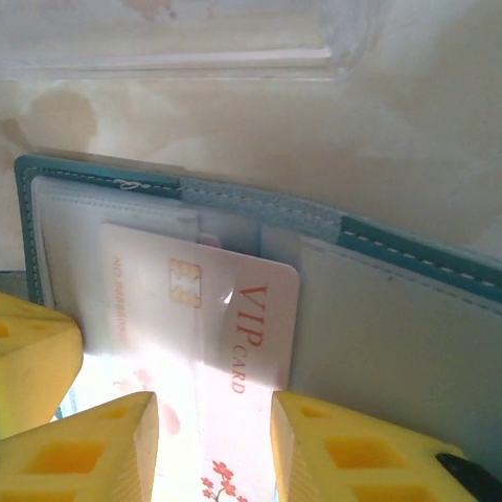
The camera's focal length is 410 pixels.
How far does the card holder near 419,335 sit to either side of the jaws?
Right by 4.1 cm.
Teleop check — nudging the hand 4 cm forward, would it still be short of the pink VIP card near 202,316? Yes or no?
No.
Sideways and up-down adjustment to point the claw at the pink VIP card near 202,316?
Left by 0.3 cm and up by 1.4 cm.
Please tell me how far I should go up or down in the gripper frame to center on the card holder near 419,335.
Up by 2.3 cm.
